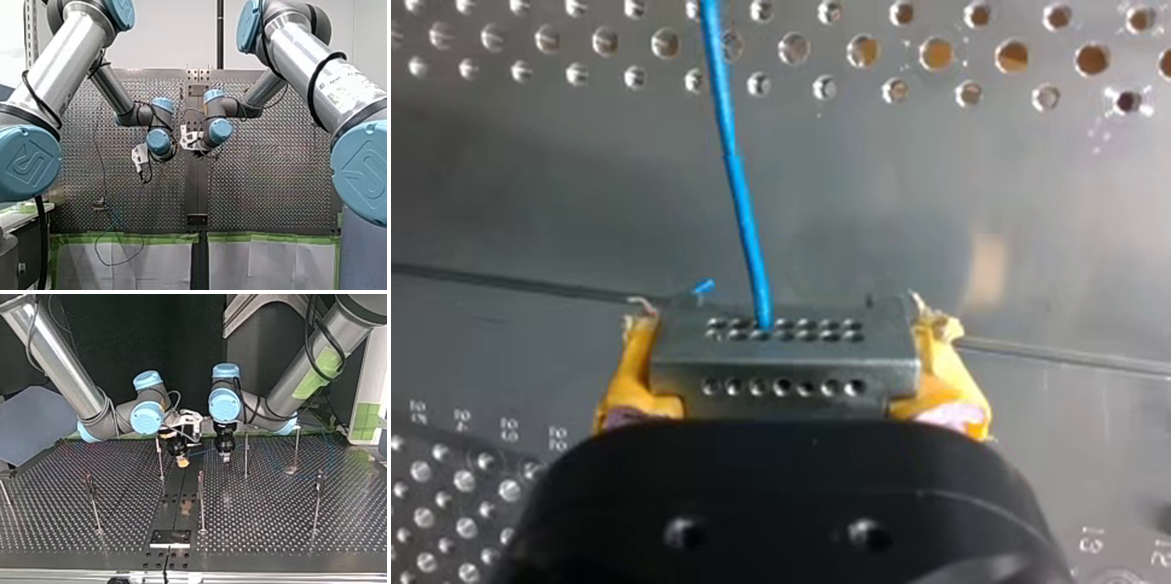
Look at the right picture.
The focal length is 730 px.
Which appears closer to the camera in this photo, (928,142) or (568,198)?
(928,142)

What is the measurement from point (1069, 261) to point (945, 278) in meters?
0.034

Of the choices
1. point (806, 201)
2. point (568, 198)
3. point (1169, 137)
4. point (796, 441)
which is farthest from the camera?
point (568, 198)

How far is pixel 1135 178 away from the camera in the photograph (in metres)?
0.195

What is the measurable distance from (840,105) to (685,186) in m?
0.055

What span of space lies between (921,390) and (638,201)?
0.469ft

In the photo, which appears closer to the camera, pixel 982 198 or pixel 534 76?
pixel 982 198

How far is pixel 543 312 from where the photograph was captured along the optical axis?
0.254 meters

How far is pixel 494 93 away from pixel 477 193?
34 millimetres

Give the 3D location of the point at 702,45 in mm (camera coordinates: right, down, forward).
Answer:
(-24, -74, 218)

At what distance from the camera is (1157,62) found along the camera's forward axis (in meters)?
0.188

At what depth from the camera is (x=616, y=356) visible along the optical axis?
25.0cm

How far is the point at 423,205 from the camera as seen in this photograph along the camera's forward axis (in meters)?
0.258

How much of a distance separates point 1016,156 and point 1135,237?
3.8 cm

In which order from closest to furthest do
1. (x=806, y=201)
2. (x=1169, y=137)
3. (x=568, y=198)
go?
(x=1169, y=137) → (x=806, y=201) → (x=568, y=198)

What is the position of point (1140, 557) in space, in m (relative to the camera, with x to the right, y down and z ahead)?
(0.106, 0.079, 0.216)

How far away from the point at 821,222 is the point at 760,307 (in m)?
0.097

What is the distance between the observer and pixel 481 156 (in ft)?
0.812

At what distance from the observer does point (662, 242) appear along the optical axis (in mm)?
236

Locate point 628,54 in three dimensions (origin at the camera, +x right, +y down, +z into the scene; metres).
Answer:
(-0.047, -0.073, 0.226)

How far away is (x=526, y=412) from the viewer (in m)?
0.265

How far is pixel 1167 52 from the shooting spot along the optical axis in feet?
0.613
